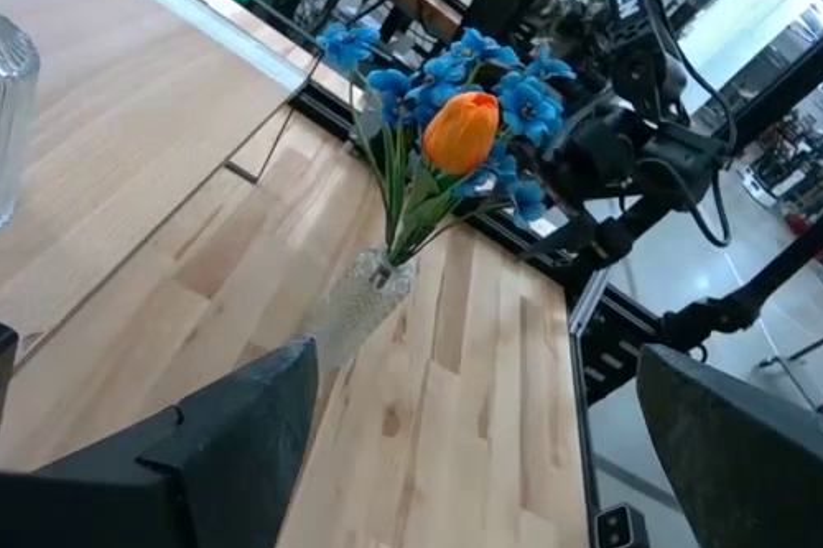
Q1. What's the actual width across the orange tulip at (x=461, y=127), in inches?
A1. about 1.3 inches

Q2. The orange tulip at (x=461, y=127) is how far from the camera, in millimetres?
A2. about 271 millimetres

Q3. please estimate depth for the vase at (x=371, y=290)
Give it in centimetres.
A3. about 44.6 centimetres

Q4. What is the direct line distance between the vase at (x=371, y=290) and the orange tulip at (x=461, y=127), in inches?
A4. about 8.1 inches

